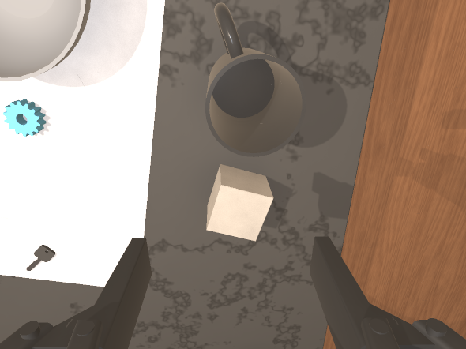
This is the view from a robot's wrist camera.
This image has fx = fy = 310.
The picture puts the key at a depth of 15.7 inches.
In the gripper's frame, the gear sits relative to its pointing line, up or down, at 0.1 inches up.
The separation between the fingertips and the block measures 7.4 inches.
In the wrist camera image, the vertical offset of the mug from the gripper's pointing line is 1.0 inches up.
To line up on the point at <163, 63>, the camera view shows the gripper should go up.
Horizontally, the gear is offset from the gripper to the left.
